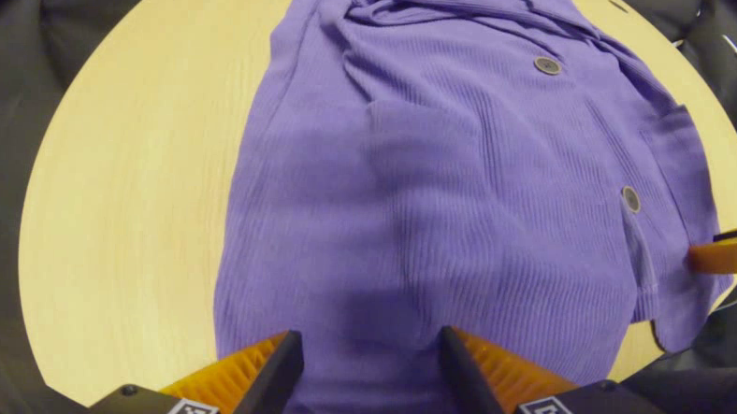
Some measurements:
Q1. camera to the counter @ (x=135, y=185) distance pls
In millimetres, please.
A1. Its depth is about 184 mm.

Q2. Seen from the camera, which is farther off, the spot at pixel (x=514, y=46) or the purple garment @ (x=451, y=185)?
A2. My answer is the spot at pixel (x=514, y=46).

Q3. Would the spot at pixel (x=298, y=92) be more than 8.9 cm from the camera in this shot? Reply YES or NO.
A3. YES.

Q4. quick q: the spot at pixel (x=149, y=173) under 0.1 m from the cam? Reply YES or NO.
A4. NO.

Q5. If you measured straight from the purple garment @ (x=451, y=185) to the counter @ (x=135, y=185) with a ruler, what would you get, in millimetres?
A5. About 233 mm apart.

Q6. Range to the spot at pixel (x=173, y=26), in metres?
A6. Looks like 0.26 m.

